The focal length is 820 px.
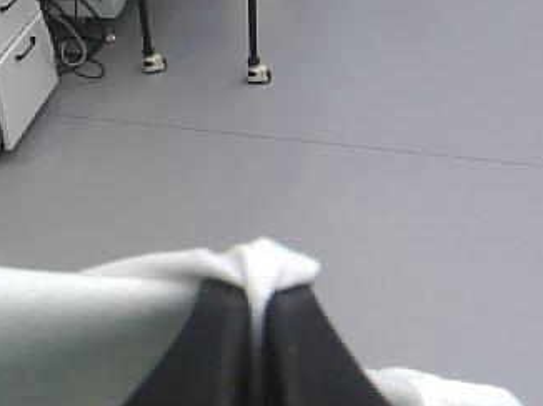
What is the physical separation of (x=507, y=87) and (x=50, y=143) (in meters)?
1.445

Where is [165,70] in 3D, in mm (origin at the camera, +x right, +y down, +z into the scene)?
(-367, -459, 2814)

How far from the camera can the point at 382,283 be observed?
1.909 m

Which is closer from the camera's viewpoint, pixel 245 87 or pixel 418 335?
pixel 418 335

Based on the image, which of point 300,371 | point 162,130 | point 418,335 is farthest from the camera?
point 162,130

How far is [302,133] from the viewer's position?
244.9cm

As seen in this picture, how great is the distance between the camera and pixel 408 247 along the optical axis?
2011mm

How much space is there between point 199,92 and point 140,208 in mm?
648

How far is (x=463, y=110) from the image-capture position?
8.298 ft

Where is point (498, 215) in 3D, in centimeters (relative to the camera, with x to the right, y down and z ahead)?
(57.0, 2.9, 210.6)

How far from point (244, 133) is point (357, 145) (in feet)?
1.119

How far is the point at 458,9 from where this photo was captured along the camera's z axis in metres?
3.155

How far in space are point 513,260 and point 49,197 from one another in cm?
119.8

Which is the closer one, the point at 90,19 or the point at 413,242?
the point at 413,242

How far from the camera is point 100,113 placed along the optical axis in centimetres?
258.3

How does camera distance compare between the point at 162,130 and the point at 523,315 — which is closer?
the point at 523,315

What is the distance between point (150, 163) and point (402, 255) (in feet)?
2.554

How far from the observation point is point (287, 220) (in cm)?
210.8

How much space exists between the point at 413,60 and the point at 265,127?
2.178ft

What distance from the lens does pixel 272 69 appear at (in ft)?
9.156

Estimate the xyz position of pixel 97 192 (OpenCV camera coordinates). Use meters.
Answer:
(-0.473, -0.029, 2.232)

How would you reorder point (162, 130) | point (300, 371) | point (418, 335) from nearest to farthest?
point (300, 371)
point (418, 335)
point (162, 130)

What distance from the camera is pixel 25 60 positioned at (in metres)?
2.424
